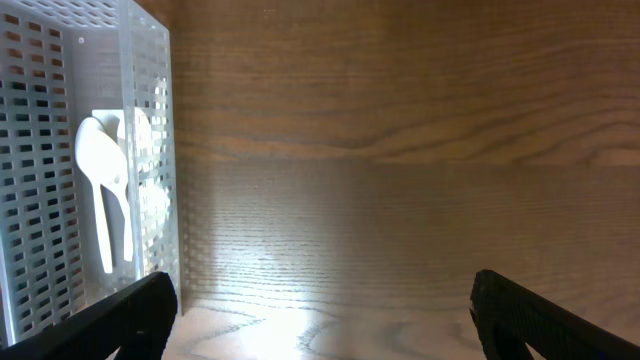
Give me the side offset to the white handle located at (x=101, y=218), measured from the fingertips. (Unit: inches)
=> left by 9.2 inches
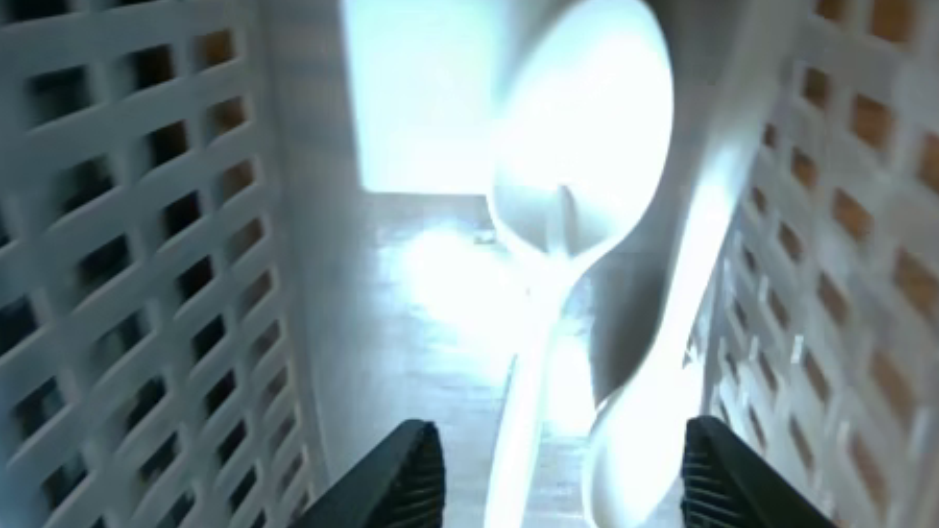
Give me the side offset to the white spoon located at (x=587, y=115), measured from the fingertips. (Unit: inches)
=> right by 0.3 inches
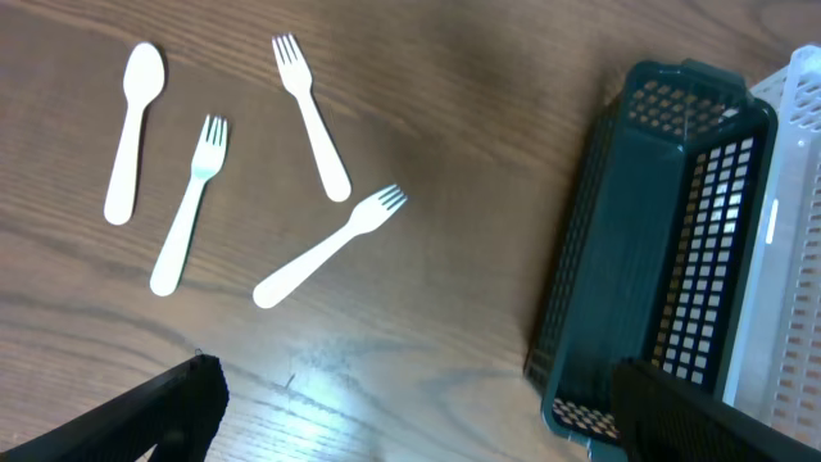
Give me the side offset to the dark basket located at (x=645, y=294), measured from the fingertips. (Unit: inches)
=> right by 8.7 inches
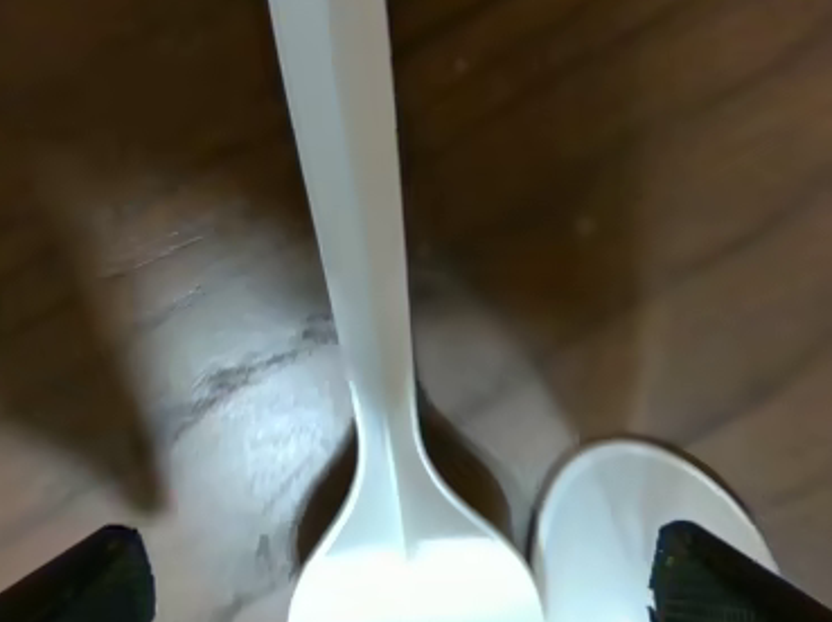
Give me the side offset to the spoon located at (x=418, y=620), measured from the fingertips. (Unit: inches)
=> right by 0.2 inches
